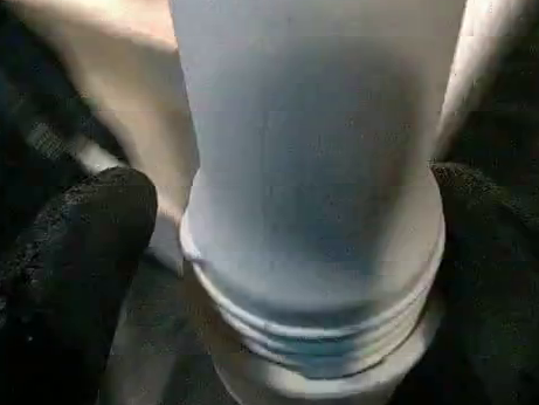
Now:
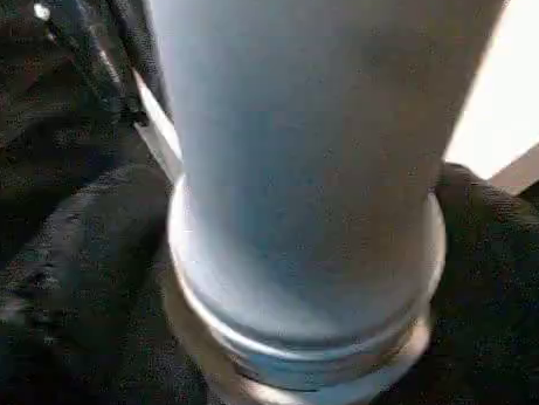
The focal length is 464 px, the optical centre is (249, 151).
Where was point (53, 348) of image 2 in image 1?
on the gripper
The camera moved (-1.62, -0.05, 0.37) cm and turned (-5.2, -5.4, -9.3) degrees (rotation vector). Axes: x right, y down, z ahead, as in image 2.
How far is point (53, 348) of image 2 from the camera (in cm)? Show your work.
Same point in image 1: it moves with the camera, so can't triangulate
Estimated depth ~ 5.9 cm
